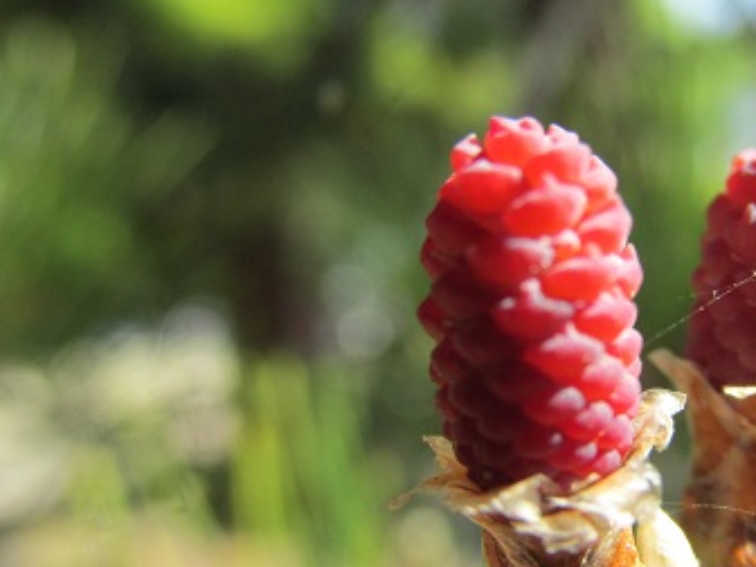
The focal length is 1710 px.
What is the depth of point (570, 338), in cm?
5.1
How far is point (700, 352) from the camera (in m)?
0.062
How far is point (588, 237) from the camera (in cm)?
5.2
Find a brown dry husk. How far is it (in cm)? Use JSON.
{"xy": [752, 482], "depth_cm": 6.1}
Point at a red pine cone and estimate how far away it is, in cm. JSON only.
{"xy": [532, 307], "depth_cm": 5.0}
